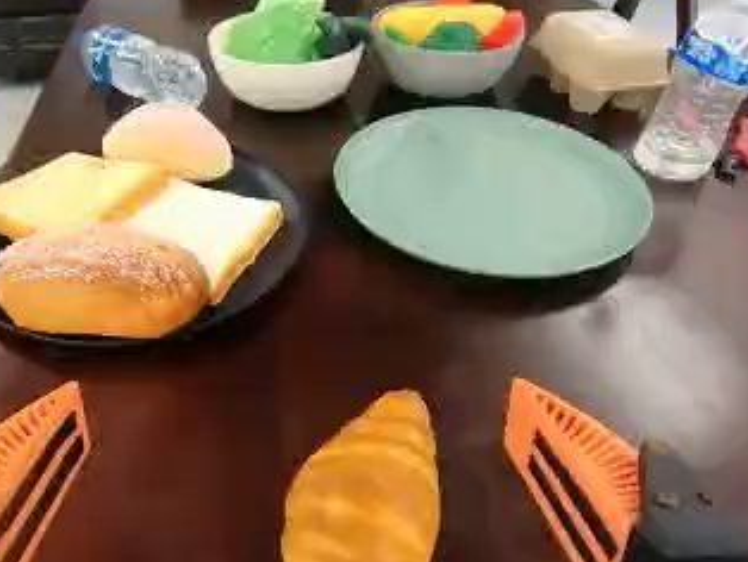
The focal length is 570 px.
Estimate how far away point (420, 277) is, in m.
0.411
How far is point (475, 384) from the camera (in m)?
0.339
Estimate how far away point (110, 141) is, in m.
0.479
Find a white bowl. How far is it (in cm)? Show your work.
Pixel: (282, 86)
Edge pixels: (211, 54), (348, 84)
Size in pixels = sqrt((348 - 211)^2 + (84 - 54)^2) = 140 px
Actual size ≈ 14.2 cm
Distance from the camera = focal length * actual size / size in pixels = 570 * 14.2 / 140 = 57.8 cm
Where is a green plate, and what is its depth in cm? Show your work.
Pixel: (477, 191)
Edge pixels: (336, 161), (649, 223)
Size in pixels = sqrt((649 - 336)^2 + (223 - 161)^2) = 319 px
Actual size ≈ 25.2 cm
Distance from the camera = focal length * actual size / size in pixels = 570 * 25.2 / 319 = 45.0 cm
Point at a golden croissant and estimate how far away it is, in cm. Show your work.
Pixel: (360, 503)
Edge pixels: (282, 546), (432, 546)
Size in pixels = 432 - 282 = 150 px
Actual size ≈ 6.3 cm
Distance from the camera = focal length * actual size / size in pixels = 570 * 6.3 / 150 = 23.9 cm
